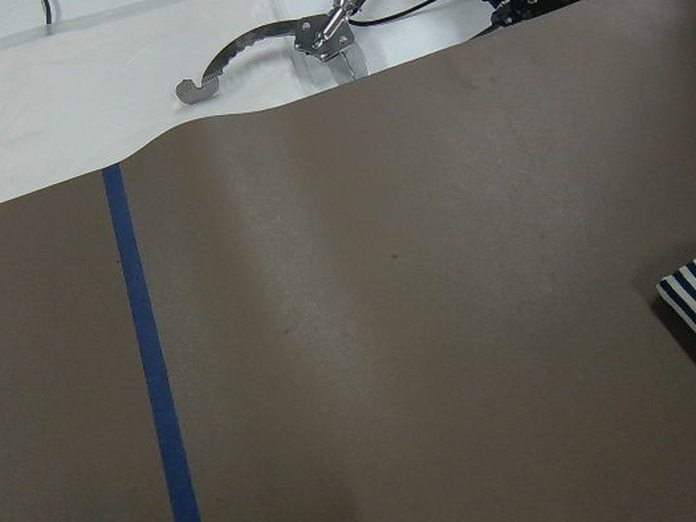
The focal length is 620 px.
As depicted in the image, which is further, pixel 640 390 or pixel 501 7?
pixel 501 7

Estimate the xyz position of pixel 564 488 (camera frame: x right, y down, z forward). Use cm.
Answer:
(8.3, 8.8, 23.7)

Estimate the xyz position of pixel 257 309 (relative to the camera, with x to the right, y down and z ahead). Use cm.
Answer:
(-4.2, 2.3, 28.9)

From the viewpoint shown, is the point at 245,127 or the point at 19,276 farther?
the point at 245,127

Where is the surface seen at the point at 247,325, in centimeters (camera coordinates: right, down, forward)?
(-4.6, 3.0, 28.6)

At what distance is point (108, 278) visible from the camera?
1.004 ft

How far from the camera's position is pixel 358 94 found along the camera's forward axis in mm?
348

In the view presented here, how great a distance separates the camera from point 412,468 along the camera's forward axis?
248 mm

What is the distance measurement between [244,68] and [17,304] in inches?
11.32

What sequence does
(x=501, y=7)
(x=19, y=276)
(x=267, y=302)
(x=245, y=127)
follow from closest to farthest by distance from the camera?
(x=267, y=302)
(x=19, y=276)
(x=245, y=127)
(x=501, y=7)

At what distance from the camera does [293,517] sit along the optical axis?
0.799ft

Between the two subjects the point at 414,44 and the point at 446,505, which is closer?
the point at 446,505

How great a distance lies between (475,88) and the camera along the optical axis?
13.44 inches

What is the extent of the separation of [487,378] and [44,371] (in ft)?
0.656

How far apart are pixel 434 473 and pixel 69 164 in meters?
0.378

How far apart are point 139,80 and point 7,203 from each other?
8.67 inches

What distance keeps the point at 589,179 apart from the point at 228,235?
0.598 ft

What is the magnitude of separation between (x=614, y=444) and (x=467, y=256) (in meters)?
0.102

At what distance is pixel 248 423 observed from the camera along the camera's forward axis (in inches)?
10.38

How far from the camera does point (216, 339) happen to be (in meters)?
0.284

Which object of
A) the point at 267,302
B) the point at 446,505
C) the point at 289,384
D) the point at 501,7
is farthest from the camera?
the point at 501,7

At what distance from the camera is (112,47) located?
1.786ft

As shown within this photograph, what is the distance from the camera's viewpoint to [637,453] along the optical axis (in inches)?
9.46
